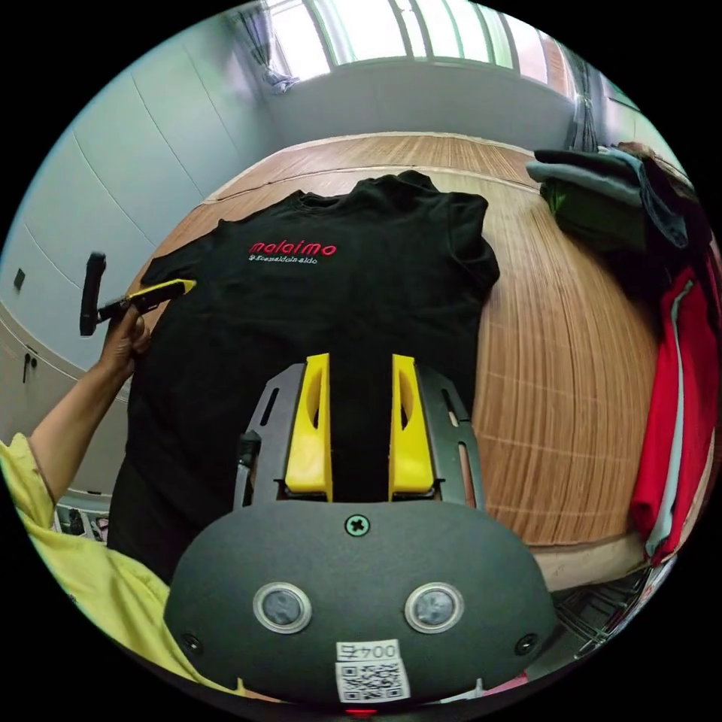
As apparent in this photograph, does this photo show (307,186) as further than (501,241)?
Yes

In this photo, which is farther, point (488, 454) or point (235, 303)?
point (235, 303)

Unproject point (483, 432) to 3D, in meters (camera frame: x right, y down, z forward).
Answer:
(0.145, 0.074, 0.208)

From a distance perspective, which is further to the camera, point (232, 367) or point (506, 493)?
point (232, 367)

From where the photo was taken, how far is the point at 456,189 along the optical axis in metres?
0.397

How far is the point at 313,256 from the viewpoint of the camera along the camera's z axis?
343 mm

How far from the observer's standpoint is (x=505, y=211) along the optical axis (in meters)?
0.343

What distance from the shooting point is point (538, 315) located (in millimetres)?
245

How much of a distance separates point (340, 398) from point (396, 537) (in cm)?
19.3

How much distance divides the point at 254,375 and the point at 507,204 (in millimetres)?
682

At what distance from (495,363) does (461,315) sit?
76mm

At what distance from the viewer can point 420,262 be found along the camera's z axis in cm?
28.7

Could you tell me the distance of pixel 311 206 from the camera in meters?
0.444

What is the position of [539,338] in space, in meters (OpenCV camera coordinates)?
(0.264, -0.041, 0.233)

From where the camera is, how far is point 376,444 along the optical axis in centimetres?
20.4

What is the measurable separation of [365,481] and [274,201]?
0.818 meters

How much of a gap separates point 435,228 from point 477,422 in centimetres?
31.4

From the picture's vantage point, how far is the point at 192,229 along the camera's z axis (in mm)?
683

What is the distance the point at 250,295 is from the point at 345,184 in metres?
0.475

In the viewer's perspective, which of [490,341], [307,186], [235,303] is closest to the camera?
[490,341]

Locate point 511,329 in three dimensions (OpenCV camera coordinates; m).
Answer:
(0.219, -0.054, 0.247)

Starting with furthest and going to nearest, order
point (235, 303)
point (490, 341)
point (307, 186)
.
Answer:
point (307, 186) > point (235, 303) > point (490, 341)

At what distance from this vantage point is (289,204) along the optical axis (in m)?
0.462
